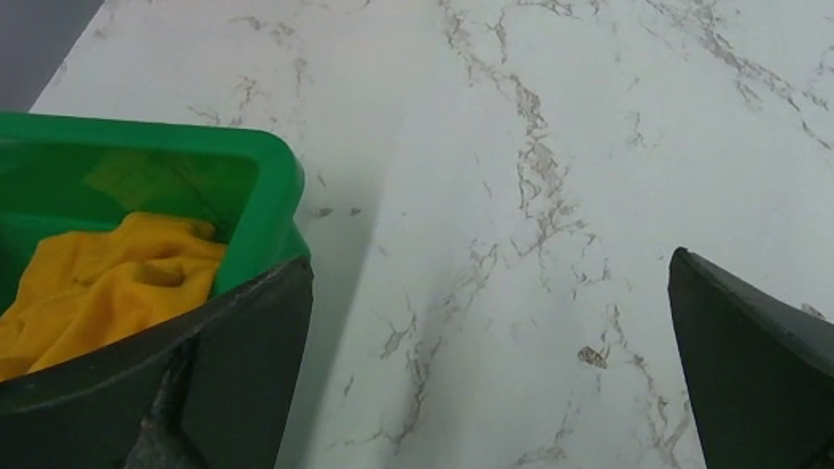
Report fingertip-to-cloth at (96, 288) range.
Approximately 0.114 m
